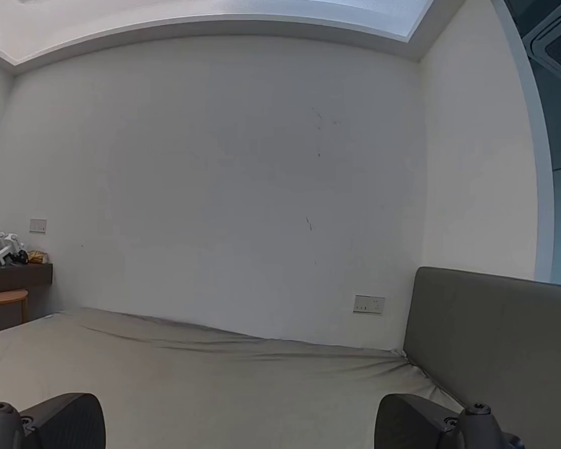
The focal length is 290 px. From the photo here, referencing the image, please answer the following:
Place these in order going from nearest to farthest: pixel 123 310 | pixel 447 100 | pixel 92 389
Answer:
1. pixel 92 389
2. pixel 447 100
3. pixel 123 310

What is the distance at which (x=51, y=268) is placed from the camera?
56.92 inches

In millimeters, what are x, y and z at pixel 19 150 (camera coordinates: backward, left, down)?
(-1524, 1947, -671)

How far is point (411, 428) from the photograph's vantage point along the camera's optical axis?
71mm

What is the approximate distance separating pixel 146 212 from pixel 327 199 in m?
1.007

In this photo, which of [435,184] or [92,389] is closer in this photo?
[92,389]

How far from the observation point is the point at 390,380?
104.2 centimetres

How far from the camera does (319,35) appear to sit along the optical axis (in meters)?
1.576

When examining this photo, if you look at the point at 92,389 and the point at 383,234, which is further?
the point at 383,234

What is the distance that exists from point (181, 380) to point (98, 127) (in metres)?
1.621

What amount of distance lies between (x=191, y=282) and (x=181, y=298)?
0.107 meters

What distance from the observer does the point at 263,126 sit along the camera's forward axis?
1564 mm

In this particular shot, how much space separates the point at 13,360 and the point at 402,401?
1179mm

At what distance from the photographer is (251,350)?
4.010ft

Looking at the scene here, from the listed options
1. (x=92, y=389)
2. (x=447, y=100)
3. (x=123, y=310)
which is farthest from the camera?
(x=123, y=310)

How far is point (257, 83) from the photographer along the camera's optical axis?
158.9 centimetres

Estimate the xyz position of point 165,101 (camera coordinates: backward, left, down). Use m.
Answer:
(-1.567, 0.673, -0.775)

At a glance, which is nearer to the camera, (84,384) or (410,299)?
(84,384)

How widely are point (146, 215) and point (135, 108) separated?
70.7cm

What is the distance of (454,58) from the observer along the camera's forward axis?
3.986ft

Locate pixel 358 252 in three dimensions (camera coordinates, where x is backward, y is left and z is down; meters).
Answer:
(-1.514, -0.427, 0.141)

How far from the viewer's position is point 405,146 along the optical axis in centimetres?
157.6

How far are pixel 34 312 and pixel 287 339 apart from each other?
5.797ft
